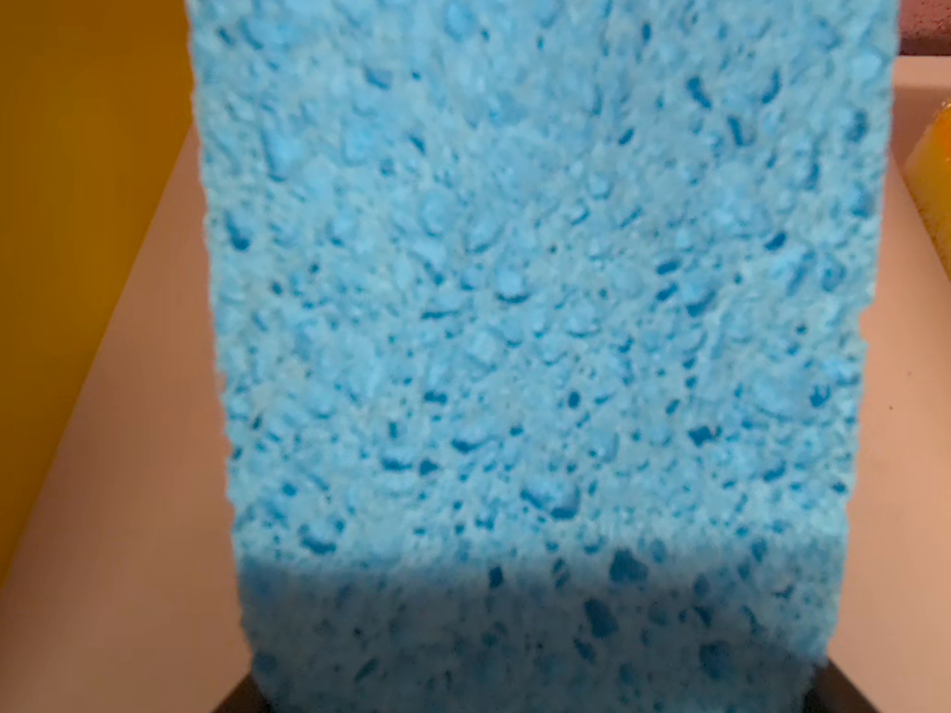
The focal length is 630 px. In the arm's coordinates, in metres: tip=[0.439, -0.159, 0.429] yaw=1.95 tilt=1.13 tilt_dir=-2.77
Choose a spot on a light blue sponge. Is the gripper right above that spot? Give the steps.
Light blue sponge: at (524, 240)
Going straight down, the gripper lands at: (540, 663)
Error right in the picture ~ -0.003 m
Error up in the picture ~ 0.027 m
Picture right, in the arm's axes = (cos(yaw), sin(yaw)) = (cos(1.95), sin(1.95)) = (-0.370, 0.929)
Picture up, in the arm's axes = (-sin(yaw), cos(yaw)) = (-0.929, -0.370)
Move = error right * picture right + error up * picture up = -0.003 * (-0.370, 0.929) + 0.027 * (-0.929, -0.370) = (-0.024, -0.013) m
Target = tip + move = (0.439, -0.159) + (-0.024, -0.013) = (0.415, -0.172) m
Length of the move = sqrt((-0.024)**2 + (-0.013)**2) = 0.027 m
Lined up (within 0.02 m)? 0.027 >= 0.02, so no
